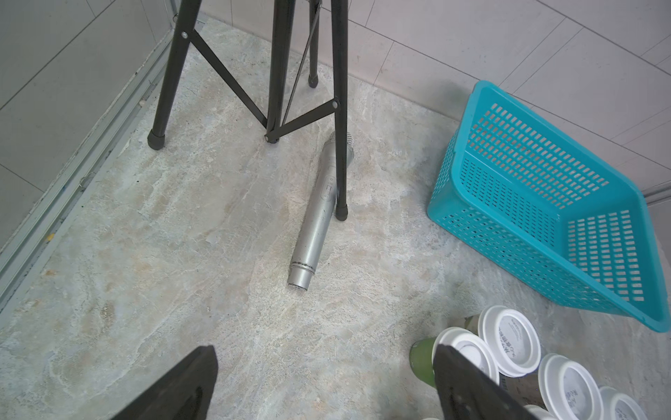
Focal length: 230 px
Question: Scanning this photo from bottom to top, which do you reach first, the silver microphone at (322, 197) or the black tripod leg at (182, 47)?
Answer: The silver microphone

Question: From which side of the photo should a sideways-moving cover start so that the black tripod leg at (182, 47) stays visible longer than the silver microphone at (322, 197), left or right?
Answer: Right

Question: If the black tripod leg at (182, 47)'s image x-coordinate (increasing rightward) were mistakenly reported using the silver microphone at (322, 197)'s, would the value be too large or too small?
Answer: Too large

